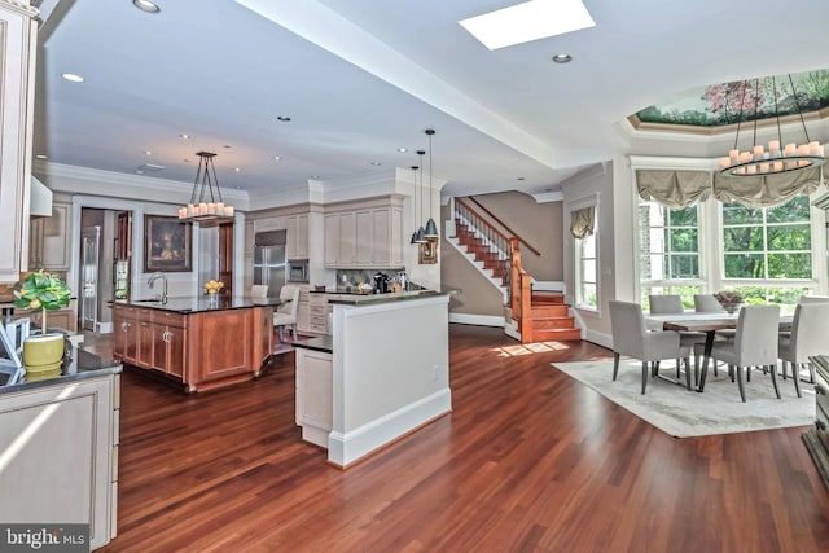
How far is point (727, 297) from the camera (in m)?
4.918
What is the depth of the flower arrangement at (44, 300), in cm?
190.9
